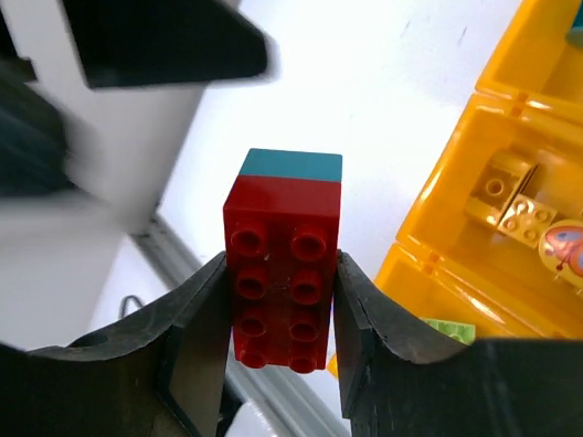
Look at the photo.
Ranking the surface at 487,226 and the surface at 511,108 by distance from the camera, which comes out farther?
the surface at 487,226
how far away is the surface at 235,27 from the camera in this shot
In centimetres, please. Round it.
13cm
Depth order question: does the surface at 412,428 come after the surface at 363,217 going away from the camera?
no
What's the z-distance of the surface at 473,142 from the camera in centimetres? Round it.
31cm
